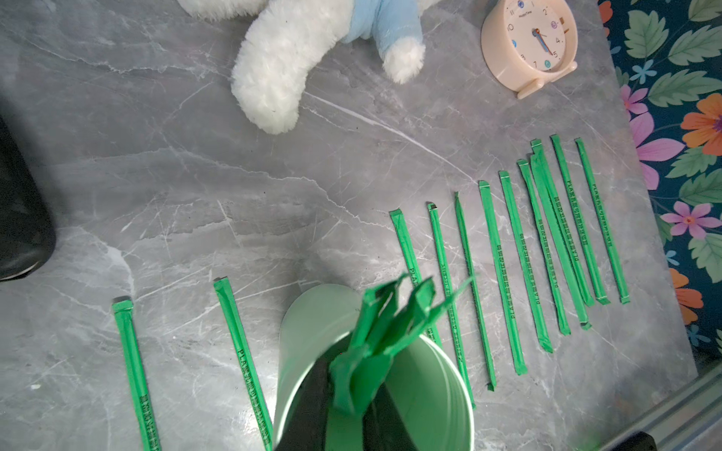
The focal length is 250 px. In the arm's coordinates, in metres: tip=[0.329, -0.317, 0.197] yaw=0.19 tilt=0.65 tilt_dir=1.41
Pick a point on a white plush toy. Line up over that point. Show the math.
White plush toy: at (297, 29)
Where the gripper would land: (349, 369)
Gap right in the image: about -0.018 m
Gap up in the image: about 0.223 m
Image right, in the arm's axes = (cos(yaw), sin(yaw)) = (cos(0.19), sin(0.19)) = (0.982, 0.189)
Image up, in the arm's axes = (-sin(yaw), cos(yaw)) = (-0.189, 0.982)
Move = gap right * image right + gap up * image up = -0.018 * (0.982, 0.189) + 0.223 * (-0.189, 0.982) = (-0.060, 0.216) m
New position = tip + move = (0.329, -0.317) + (-0.060, 0.216) = (0.269, -0.101) m
Distance to move = sqrt((-0.060)^2 + 0.216^2) = 0.224 m
Lined up before moving (within 0.02 m)? 0.224 >= 0.02, so no
